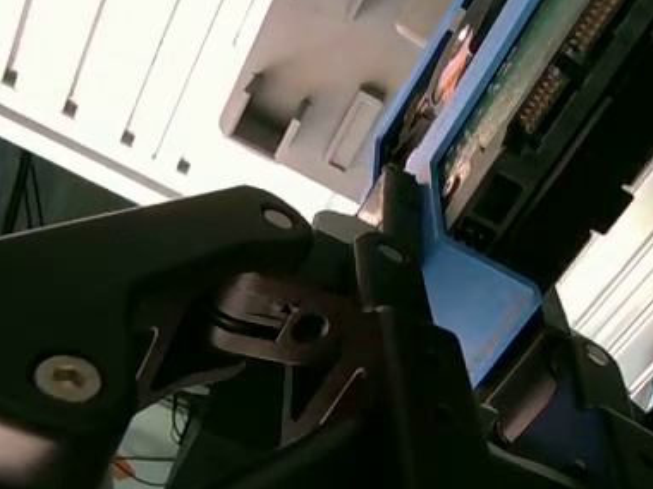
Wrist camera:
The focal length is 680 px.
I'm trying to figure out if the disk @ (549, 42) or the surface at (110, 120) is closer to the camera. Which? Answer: The disk @ (549, 42)
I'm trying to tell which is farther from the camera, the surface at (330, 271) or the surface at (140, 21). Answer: The surface at (140, 21)
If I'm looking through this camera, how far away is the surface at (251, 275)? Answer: Roughly 0.105 meters
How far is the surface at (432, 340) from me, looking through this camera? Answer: Roughly 0.093 meters
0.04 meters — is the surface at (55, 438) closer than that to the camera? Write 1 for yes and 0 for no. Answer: 0
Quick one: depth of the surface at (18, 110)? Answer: Roughly 0.482 meters
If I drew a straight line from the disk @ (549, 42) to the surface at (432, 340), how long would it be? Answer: Roughly 0.068 meters
